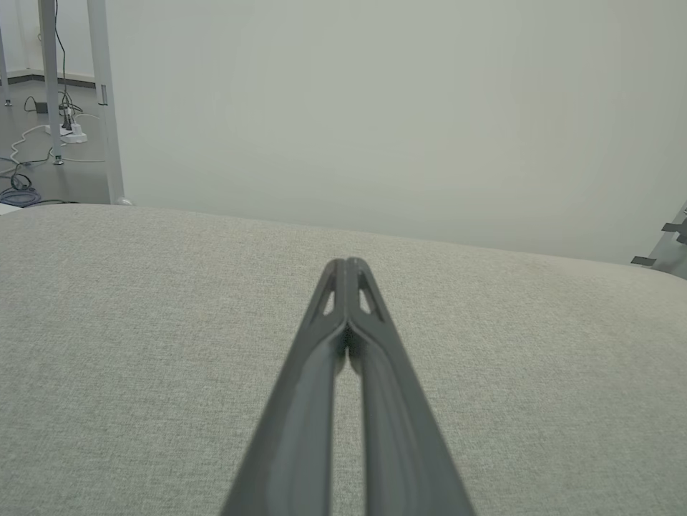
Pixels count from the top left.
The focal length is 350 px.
Compute the depth of pixel x=74, y=82 in camera coordinates. Measure in cm. No need to be exact.
Answer:
Roughly 241 centimeters.
the camera and pixel x=216, y=28 less than 110 centimeters apart? Answer yes or no.
Answer:
Yes.
Would you say pixel x=41, y=218 or pixel x=418, y=197 is farther from the camera?
Answer:
Pixel x=418, y=197.
Which one is more in the foreground, pixel x=658, y=70 or pixel x=575, y=236?
Answer:
Pixel x=658, y=70.
Can you estimate how far pixel x=216, y=28 is from pixel x=537, y=427? Measure in cm. No need to be exact.
Answer:
Roughly 65 centimeters.
What's the distance to pixel x=537, y=427 from the camera position? Measure in cm. No need to be exact.
Answer:
Roughly 26 centimeters.
Can you measure pixel x=418, y=197 to pixel x=575, y=236? Measure in cm. No need to be exact.
Answer:
Roughly 38 centimeters.
